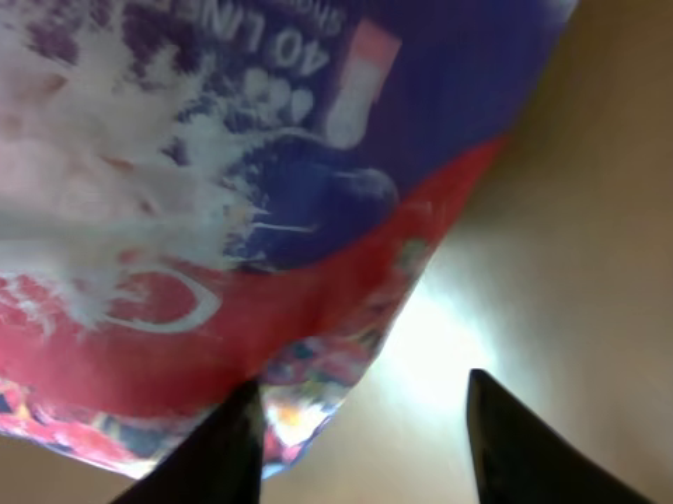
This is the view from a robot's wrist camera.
Input: Could you figure out which of the spot at column 236, row 448 and the spot at column 651, row 475 is farther away?
Output: The spot at column 651, row 475.
Input: Could you figure out which of the spot at column 407, row 401 and the spot at column 529, row 126 is farther away?
Output: The spot at column 407, row 401.
Input: The spot at column 543, row 319 — depth (millimeters)?
Output: Approximately 132 millimetres.
Input: Calculate the distance from the spot at column 543, row 319 to the spot at column 407, row 401. In millimeters, please.
Output: Approximately 49 millimetres.
